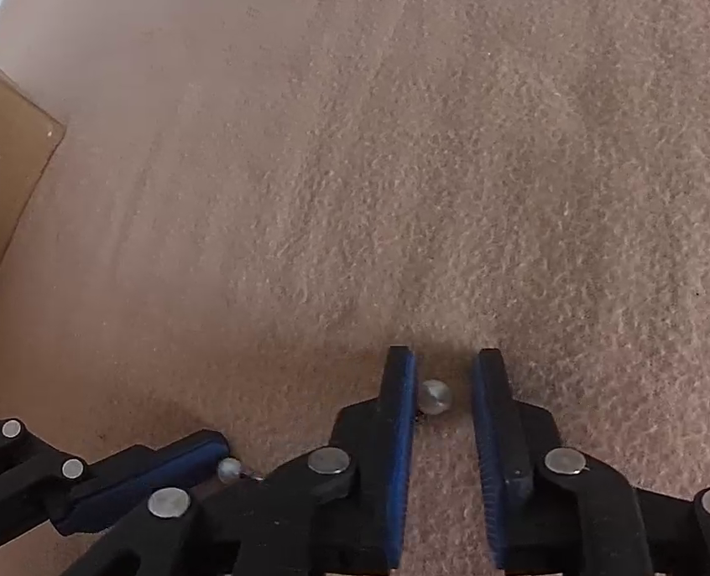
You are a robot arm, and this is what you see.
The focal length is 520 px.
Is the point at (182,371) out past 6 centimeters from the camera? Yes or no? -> Yes
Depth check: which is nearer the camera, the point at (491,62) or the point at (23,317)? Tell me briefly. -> the point at (491,62)
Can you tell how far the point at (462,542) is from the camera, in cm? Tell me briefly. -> 9.6 centimeters.
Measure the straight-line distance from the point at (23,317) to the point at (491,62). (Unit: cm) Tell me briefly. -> It's about 21.2 centimeters.
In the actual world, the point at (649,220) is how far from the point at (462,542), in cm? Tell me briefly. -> About 7.9 centimeters apart.
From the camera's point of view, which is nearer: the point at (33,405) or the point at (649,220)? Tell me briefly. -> That would be the point at (649,220).
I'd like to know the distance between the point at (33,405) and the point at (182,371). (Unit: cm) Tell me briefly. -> Around 9.1 centimeters, point to point.
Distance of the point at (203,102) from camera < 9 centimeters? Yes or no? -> No
